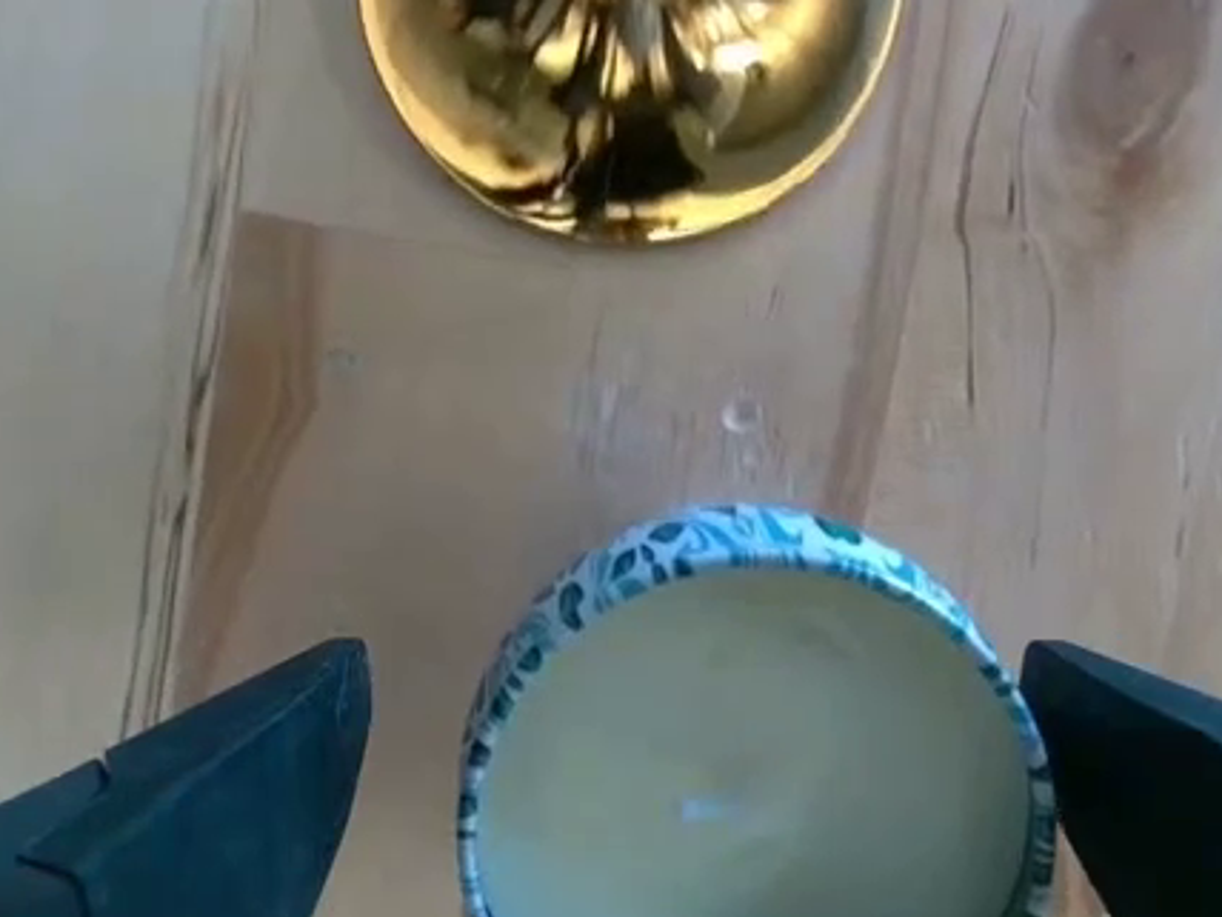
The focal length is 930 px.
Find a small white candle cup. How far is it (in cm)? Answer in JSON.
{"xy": [758, 818], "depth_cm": 9.9}
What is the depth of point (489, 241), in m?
0.12
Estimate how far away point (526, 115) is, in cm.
11.3
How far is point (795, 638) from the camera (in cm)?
9.3
